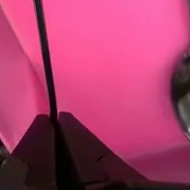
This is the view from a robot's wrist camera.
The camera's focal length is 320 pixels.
camera-to-spot at pixel 73,1 distance:
17.8 centimeters.
the spot at pixel 150,87 distance from lens:
21.1 centimeters.
the spot at pixel 160,131 observed depth:
23.1 centimeters.
depth at the spot at pixel 6,57:
17.1 centimeters.
